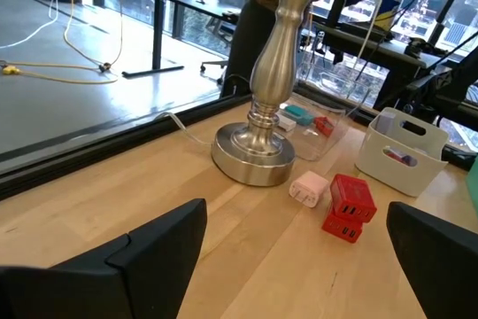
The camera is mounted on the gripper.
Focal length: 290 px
1. With pixel columns counted from the left edge, is the red block at pixel <356, 208>'s column minus the centre column negative or positive?
Positive.
2. If the pink charger were removed, would the number of items to the left of the gripper, from the camera's view, go down?
No.
